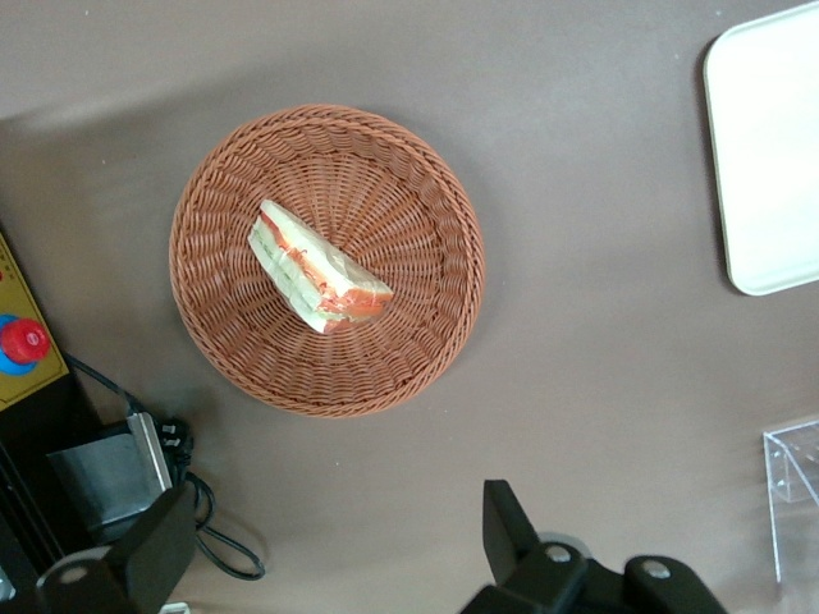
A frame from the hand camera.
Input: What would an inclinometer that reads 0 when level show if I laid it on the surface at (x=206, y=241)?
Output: ~61 deg
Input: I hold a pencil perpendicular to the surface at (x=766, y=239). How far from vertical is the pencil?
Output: ~0 deg
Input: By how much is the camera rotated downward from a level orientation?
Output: ~76 deg
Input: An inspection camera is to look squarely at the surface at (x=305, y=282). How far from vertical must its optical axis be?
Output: ~45 deg
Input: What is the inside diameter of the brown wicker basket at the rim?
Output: ~27.5 cm
